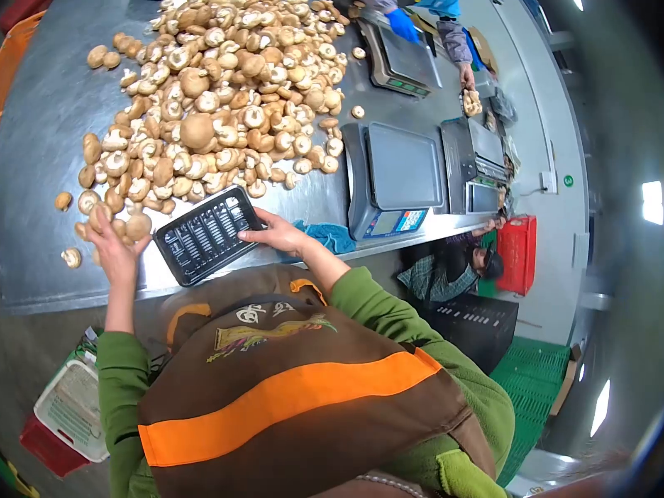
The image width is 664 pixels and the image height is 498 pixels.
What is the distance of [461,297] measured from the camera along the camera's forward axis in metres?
1.948

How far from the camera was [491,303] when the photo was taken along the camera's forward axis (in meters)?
1.749

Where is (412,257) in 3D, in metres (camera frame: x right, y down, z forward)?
(0.604, 0.066, 1.846)

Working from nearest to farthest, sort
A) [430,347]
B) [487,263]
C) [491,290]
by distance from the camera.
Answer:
[430,347] < [487,263] < [491,290]

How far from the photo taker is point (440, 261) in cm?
164.1

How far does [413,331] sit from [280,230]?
0.293 metres

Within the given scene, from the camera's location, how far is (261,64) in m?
0.431

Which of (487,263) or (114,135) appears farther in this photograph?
(487,263)

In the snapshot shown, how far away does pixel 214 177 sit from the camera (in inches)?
18.18

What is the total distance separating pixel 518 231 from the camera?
1.520 m

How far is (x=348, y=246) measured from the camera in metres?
0.718

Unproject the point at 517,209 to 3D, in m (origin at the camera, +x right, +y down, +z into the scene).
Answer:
(1.582, -0.311, 1.723)

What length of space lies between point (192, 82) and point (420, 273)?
5.597ft

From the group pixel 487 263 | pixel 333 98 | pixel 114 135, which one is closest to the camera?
pixel 114 135

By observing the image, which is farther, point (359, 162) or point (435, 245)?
point (435, 245)

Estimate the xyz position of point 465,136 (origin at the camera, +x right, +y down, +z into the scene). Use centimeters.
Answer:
(59.8, -48.4, 92.8)

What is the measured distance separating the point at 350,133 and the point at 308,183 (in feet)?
0.621

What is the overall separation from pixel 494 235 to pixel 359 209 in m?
1.745

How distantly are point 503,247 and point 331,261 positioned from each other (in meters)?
1.755

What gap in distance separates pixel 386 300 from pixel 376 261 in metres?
1.601

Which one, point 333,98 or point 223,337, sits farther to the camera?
point 333,98

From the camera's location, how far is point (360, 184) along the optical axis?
0.669 meters

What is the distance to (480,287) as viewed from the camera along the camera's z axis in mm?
1770
